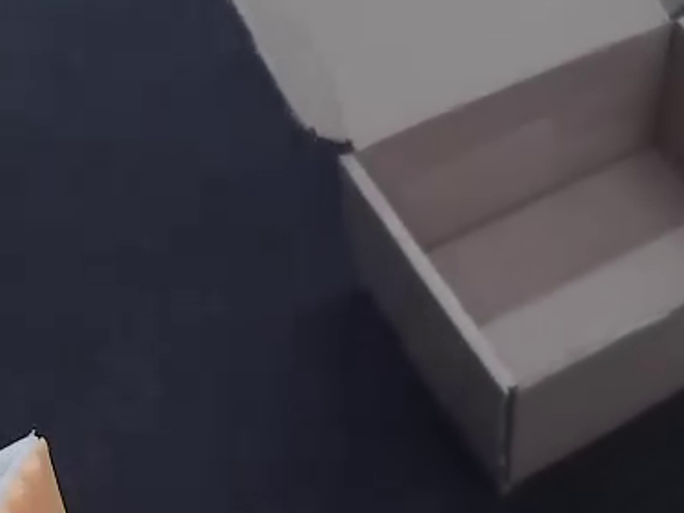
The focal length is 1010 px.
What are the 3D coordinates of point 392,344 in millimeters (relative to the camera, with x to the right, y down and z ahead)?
(22, 39, 450)

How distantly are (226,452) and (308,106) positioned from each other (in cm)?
16.7

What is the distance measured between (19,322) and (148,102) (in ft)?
0.501

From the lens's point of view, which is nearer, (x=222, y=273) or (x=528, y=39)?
(x=528, y=39)

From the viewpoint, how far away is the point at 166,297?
18.82 inches

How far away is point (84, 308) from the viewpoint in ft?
1.576

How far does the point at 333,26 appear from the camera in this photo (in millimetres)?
400

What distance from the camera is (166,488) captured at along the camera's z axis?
1.378ft

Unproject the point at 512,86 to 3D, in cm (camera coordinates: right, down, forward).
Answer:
(7.1, -7.2, 41.7)

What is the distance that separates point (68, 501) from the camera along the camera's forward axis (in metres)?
0.421

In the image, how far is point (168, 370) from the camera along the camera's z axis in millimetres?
455

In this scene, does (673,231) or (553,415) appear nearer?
(553,415)

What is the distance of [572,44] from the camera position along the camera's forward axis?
16.59 inches

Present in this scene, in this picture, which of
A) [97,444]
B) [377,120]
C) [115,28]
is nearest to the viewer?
[377,120]

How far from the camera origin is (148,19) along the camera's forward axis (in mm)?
603

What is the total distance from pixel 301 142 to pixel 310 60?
13.8cm

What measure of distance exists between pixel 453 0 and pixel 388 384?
0.553 feet

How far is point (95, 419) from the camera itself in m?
0.444

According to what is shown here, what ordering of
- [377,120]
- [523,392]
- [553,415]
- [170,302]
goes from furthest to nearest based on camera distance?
[170,302]
[377,120]
[553,415]
[523,392]

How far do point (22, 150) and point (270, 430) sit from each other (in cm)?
24.0

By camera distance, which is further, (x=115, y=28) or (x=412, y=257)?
(x=115, y=28)

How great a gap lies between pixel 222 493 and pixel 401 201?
5.86 inches

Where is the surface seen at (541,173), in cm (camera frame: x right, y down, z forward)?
(9.5, -4.0, 47.3)
